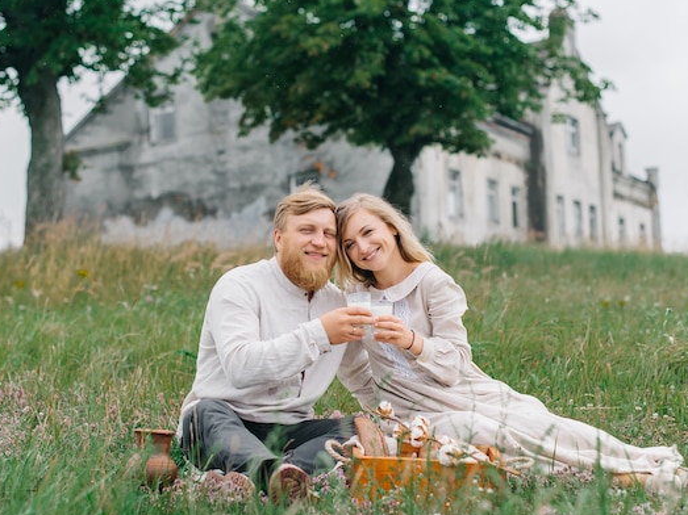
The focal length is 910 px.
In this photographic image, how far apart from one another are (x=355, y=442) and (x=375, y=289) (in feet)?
3.75

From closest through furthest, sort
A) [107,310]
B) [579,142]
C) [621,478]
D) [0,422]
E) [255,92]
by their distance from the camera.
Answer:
1. [621,478]
2. [0,422]
3. [107,310]
4. [255,92]
5. [579,142]

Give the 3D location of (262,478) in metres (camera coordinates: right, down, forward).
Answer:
(-0.31, 0.83, 3.40)

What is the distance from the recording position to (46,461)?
142 inches

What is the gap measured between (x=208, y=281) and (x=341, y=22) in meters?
7.77

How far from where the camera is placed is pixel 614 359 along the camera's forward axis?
19.7 ft

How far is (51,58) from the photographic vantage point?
47.7ft

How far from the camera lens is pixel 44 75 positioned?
50.9 ft

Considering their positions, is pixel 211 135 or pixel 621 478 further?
pixel 211 135

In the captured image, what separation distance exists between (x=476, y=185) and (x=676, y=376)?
20928 millimetres

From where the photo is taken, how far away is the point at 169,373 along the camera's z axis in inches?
231

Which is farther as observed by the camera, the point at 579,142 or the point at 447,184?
the point at 579,142

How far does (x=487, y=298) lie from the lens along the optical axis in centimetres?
799

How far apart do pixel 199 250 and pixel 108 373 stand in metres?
5.56

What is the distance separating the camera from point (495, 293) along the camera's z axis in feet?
26.7

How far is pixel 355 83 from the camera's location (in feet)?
50.1

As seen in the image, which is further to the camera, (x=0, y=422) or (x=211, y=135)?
(x=211, y=135)

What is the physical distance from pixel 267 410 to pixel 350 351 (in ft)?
2.10

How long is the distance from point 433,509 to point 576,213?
30.1 meters

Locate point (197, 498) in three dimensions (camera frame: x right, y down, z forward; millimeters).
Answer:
(-492, 814, 3045)

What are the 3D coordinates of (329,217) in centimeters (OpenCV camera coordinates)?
(-7, -19, 420)

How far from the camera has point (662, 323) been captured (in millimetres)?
7121

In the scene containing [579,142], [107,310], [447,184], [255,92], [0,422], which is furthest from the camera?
[579,142]
